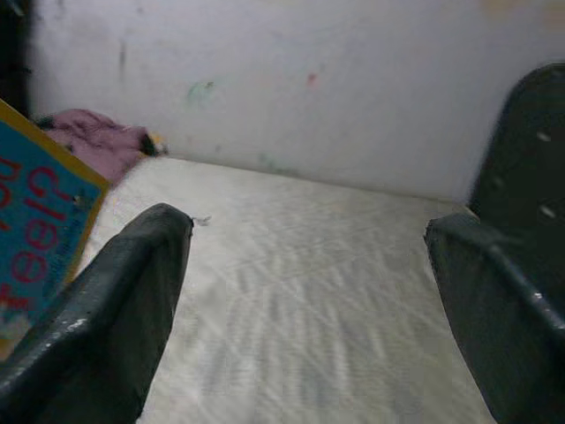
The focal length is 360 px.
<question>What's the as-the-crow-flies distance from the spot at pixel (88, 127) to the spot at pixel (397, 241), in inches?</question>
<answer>about 48.1 inches</answer>
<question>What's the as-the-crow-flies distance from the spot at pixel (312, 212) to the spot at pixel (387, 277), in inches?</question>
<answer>about 14.8 inches</answer>
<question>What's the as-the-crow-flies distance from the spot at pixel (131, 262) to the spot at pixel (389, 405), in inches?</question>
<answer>about 24.2 inches</answer>
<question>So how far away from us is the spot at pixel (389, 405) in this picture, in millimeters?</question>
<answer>about 567 millimeters</answer>
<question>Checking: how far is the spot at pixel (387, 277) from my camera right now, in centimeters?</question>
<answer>about 90.0 centimeters</answer>
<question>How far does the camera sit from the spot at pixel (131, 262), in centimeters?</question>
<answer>about 6.7 centimeters</answer>
